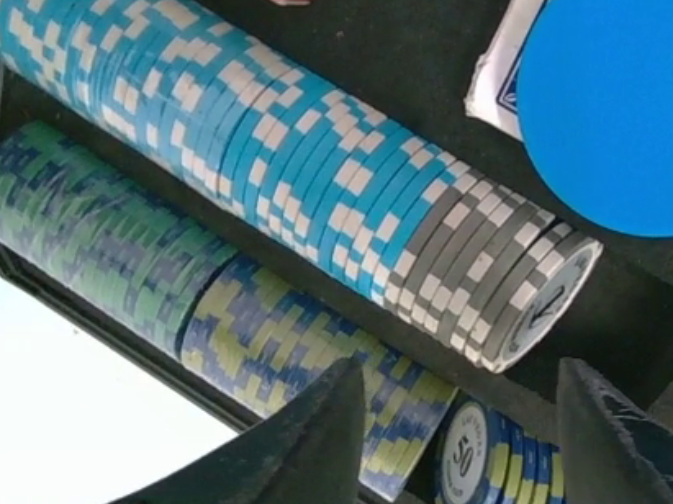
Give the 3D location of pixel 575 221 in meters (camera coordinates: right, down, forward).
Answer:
(0.050, -0.007, 0.142)

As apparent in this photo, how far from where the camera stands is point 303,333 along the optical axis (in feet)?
0.584

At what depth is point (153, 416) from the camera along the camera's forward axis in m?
0.315

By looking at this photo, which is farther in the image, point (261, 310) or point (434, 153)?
point (261, 310)

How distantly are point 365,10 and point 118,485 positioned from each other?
10.76 inches

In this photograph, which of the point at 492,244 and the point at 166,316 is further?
the point at 166,316

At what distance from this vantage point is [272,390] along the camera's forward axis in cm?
18.0

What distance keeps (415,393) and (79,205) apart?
99mm

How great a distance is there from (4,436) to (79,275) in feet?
0.712

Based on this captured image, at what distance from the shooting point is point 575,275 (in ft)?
0.481

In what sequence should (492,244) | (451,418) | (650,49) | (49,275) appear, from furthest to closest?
(49,275) → (451,418) → (492,244) → (650,49)

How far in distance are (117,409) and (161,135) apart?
194mm

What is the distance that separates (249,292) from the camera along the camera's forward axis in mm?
183

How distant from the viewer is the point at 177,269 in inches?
7.37

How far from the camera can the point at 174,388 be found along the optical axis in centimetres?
21.7

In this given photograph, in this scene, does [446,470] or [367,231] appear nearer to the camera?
[367,231]

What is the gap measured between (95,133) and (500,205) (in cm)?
11.2

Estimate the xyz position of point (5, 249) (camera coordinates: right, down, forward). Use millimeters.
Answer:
(-97, 0, 232)

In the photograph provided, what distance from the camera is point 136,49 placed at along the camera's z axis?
164 mm

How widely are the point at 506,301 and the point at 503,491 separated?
0.054m

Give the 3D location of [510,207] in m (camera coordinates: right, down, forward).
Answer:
(0.036, -0.009, 0.144)

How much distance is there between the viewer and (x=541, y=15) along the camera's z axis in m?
0.120

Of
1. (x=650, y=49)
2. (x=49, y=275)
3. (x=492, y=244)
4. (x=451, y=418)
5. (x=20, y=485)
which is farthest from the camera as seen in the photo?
(x=20, y=485)
